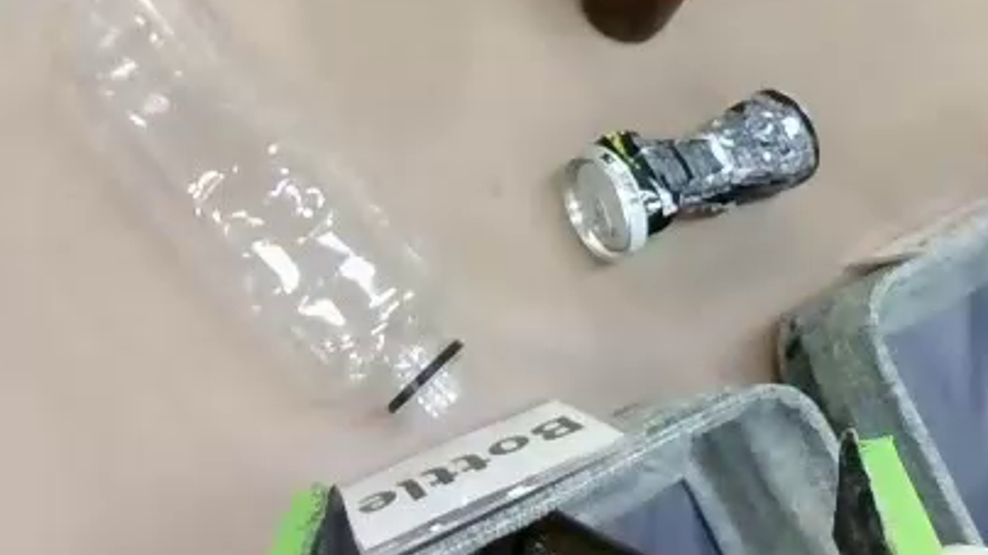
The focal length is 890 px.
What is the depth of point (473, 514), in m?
0.314
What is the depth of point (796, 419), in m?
0.369
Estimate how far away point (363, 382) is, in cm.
34.9
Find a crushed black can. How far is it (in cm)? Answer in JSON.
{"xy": [629, 187], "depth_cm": 40.1}
